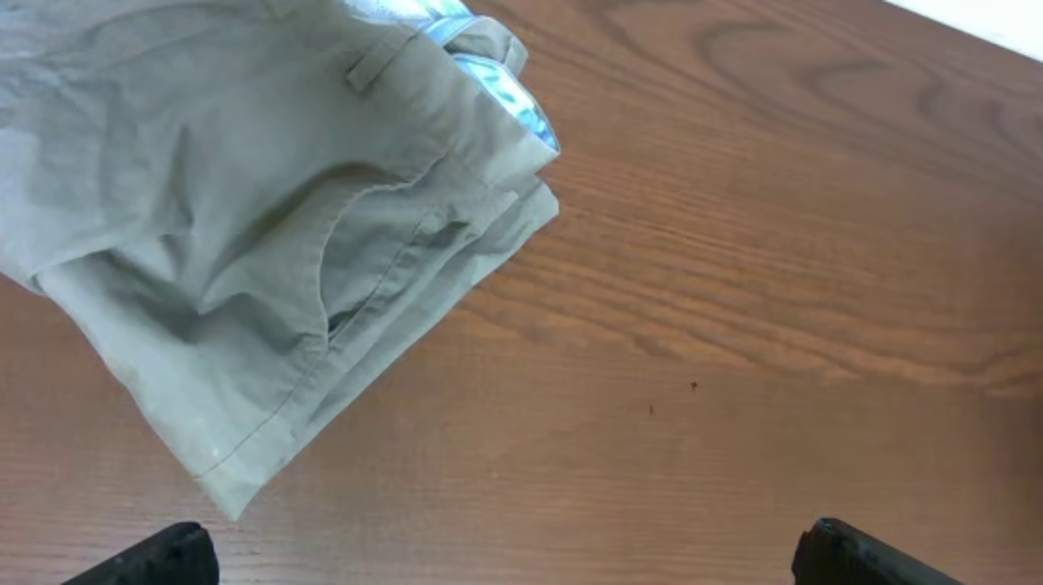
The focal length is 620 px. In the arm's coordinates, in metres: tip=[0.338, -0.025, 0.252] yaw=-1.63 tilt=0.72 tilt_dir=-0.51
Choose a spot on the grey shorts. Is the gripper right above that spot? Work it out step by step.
Grey shorts: pixel (225, 161)
Going straight down, the gripper lands at: (331, 477)
Error right in the image ≈ -0.063 m
Error up in the image ≈ 0.147 m
Image right, in the arm's axes = (cos(yaw), sin(yaw)) = (cos(-1.63), sin(-1.63)) = (-0.059, -0.998)
Image up, in the arm's axes = (-sin(yaw), cos(yaw)) = (0.998, -0.059)
Move = error right × image right + error up × image up = -0.063 × (-0.059, -0.998) + 0.147 × (0.998, -0.059) = (0.150, 0.054) m
Target = tip + move = (0.338, -0.025) + (0.150, 0.054) = (0.488, 0.029) m
Distance to move = √(0.150² + 0.054²) = 0.159 m
Lined up (within 0.02 m)? 0.159 ≥ 0.02, so no
